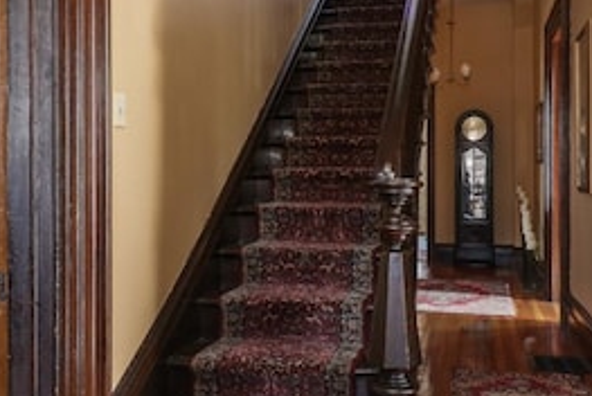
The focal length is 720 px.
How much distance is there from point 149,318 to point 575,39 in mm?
3455

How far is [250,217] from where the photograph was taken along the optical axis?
360 cm

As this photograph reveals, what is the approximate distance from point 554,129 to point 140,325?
4617 mm

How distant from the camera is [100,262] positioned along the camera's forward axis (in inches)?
88.1

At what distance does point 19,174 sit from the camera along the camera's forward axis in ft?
6.94

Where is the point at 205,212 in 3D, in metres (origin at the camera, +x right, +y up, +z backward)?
(-0.40, -0.07, -3.29)

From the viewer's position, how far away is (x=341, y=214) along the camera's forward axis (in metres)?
3.47

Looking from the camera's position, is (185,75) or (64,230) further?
(185,75)

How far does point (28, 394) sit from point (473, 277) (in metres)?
6.35

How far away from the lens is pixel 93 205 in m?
2.21

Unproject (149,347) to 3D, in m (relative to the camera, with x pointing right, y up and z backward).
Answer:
(-0.53, -0.55, -2.67)

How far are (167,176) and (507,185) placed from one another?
6.89m

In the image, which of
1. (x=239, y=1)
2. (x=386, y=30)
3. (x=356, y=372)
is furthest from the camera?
(x=386, y=30)

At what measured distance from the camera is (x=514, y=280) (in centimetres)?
772

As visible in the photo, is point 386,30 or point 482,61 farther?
point 482,61

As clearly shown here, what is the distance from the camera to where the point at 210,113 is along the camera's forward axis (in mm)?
3330

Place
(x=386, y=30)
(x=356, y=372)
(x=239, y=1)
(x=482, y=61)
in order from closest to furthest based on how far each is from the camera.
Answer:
(x=356, y=372) < (x=239, y=1) < (x=386, y=30) < (x=482, y=61)

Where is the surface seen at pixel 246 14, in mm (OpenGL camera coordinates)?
(-257, 964, -3828)

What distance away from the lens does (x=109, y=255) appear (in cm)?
231

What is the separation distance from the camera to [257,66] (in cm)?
406

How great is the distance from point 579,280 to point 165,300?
9.40 ft

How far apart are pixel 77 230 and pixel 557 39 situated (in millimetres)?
4834

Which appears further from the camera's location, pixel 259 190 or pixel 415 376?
pixel 259 190
